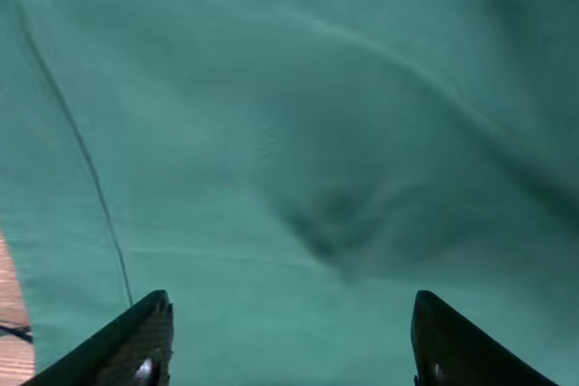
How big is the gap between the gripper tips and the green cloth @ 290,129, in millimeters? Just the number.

53

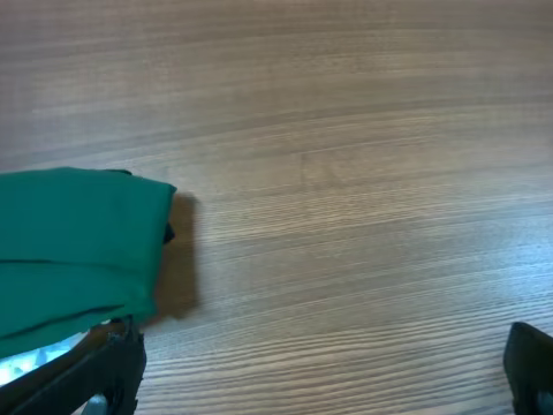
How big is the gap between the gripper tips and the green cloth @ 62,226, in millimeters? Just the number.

340

